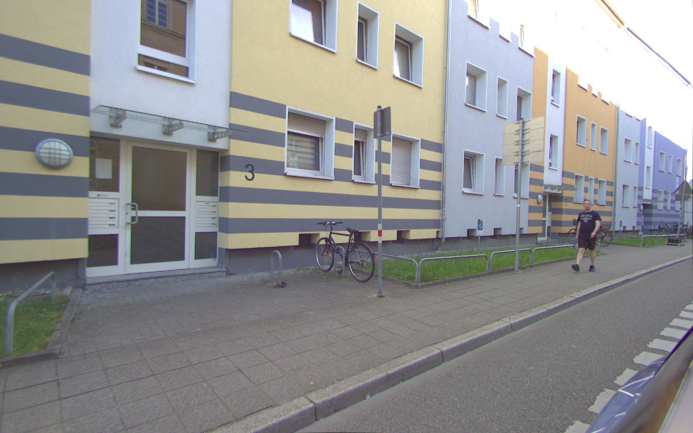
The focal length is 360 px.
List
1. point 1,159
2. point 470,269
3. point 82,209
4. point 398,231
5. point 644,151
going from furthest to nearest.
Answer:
point 644,151, point 398,231, point 470,269, point 82,209, point 1,159

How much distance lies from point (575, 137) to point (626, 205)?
28.2 feet

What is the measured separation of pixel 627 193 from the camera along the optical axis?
22672 mm

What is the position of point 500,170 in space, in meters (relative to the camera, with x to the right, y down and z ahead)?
(5.94, -1.52, 13.44)

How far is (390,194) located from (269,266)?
12.5 ft

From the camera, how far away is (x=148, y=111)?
5.66 meters

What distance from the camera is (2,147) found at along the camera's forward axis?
4.50 m

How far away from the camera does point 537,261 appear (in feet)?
30.9

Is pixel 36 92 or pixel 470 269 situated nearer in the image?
pixel 36 92

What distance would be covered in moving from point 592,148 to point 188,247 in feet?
65.9

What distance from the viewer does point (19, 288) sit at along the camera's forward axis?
456 cm

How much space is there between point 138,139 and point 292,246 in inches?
135

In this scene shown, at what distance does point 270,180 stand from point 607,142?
21.3 m

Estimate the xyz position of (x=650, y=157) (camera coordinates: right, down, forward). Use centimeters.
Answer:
(2091, -357, 2426)

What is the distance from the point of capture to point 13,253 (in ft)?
15.1

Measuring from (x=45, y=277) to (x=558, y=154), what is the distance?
717 inches

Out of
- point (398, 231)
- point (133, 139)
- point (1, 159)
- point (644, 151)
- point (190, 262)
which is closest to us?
point (1, 159)

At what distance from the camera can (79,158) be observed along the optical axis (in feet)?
16.6

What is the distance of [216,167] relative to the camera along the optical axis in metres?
6.77

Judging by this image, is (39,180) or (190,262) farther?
(190,262)

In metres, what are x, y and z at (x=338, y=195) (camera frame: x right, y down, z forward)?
(-0.08, -0.37, 8.20)

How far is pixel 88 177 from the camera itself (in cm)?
544

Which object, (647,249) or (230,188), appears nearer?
(230,188)
